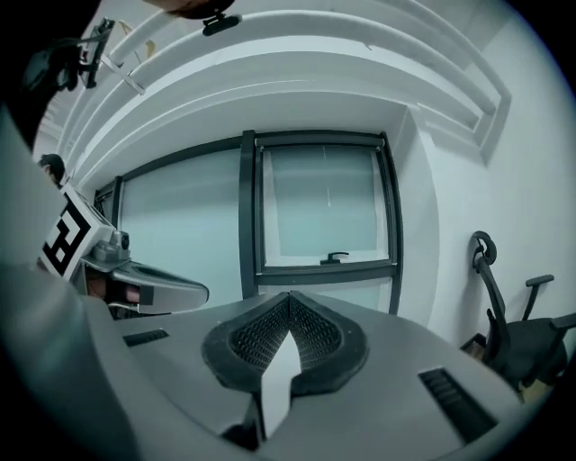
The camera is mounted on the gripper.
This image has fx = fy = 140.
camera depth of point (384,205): 0.735 m
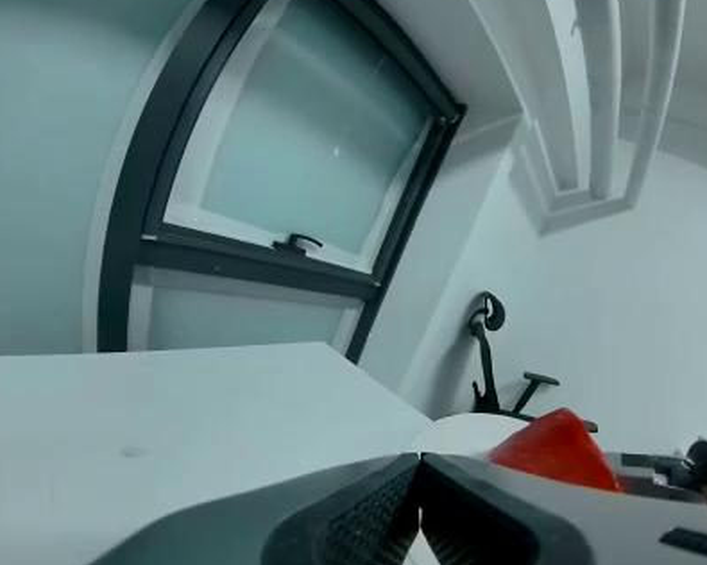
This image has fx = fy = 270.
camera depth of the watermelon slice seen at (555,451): 0.093 m
